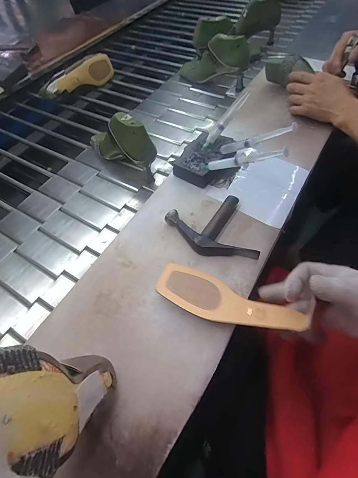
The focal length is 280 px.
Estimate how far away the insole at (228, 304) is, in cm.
40.5
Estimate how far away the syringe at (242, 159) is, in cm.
48.3
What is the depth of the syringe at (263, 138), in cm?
49.3
